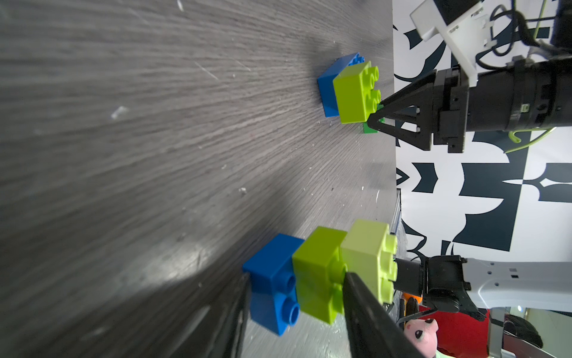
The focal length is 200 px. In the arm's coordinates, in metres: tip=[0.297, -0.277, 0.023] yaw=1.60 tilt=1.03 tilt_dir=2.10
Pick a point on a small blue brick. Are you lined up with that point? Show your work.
Small blue brick: pixel (272, 288)
Where the gripper would land if it went straight down: (289, 286)
Offset right in the image ≈ -0.015 m
Offset up in the image ≈ 0.007 m
Image right, in the arm's axes = (cos(yaw), sin(yaw)) = (cos(1.60), sin(1.60)) = (-0.029, 1.000)
Image up, in the arm's axes = (-sin(yaw), cos(yaw)) = (-1.000, -0.029)
Move = offset right × image right + offset up × image up = -0.015 × (-0.029, 1.000) + 0.007 × (-1.000, -0.029) = (-0.007, -0.015) m
Goal = tip + move = (0.297, -0.277) + (-0.007, -0.015) = (0.290, -0.292) m
Distance to move = √((-0.007)² + (-0.015)²) = 0.017 m
Lined up (within 0.02 m)? 0.017 < 0.02, so yes
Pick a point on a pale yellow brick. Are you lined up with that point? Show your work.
Pale yellow brick: pixel (368, 257)
Where the gripper would land if it went straight down: (289, 286)
Offset right in the image ≈ 0.013 m
Offset up in the image ≈ 0.017 m
Image right, in the arm's axes = (cos(yaw), sin(yaw)) = (cos(1.60), sin(1.60)) = (-0.029, 1.000)
Image up, in the arm's axes = (-sin(yaw), cos(yaw)) = (-1.000, -0.029)
Move = offset right × image right + offset up × image up = 0.013 × (-0.029, 1.000) + 0.017 × (-1.000, -0.029) = (-0.017, 0.013) m
Goal = tip + move = (0.297, -0.277) + (-0.017, 0.013) = (0.280, -0.264) m
Distance to move = √((-0.017)² + 0.013²) = 0.021 m
Lined up (within 0.02 m)? 0.021 ≥ 0.02, so no
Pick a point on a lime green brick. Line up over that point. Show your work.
Lime green brick: pixel (312, 270)
Where the gripper would land if it went straight down: (289, 286)
Offset right in the image ≈ -0.002 m
Offset up in the image ≈ 0.012 m
Image right, in the arm's axes = (cos(yaw), sin(yaw)) = (cos(1.60), sin(1.60)) = (-0.029, 1.000)
Image up, in the arm's axes = (-sin(yaw), cos(yaw)) = (-1.000, -0.029)
Move = offset right × image right + offset up × image up = -0.002 × (-0.029, 1.000) + 0.012 × (-1.000, -0.029) = (-0.012, -0.002) m
Goal = tip + move = (0.297, -0.277) + (-0.012, -0.002) = (0.285, -0.279) m
Distance to move = √((-0.012)² + (-0.002)²) = 0.012 m
Lined up before moving (within 0.02 m)? 0.012 < 0.02, so yes
